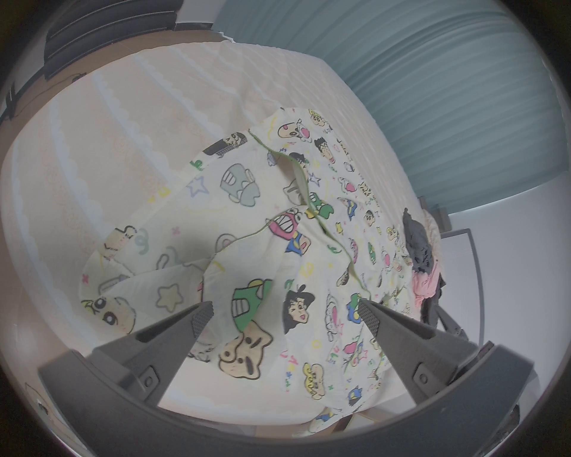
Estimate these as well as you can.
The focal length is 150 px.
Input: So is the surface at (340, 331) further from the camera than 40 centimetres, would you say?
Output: no
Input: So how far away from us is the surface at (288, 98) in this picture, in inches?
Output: approximately 10.5 inches
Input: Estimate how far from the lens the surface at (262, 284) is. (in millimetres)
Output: approximately 124 millimetres
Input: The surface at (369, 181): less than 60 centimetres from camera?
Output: yes
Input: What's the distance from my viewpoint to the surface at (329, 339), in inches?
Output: approximately 6.5 inches
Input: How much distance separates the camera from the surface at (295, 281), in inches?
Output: approximately 6.8 inches
